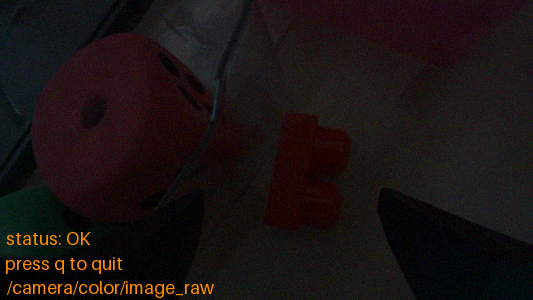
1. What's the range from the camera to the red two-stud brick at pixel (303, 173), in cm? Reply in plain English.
Depth: 14.4 cm.
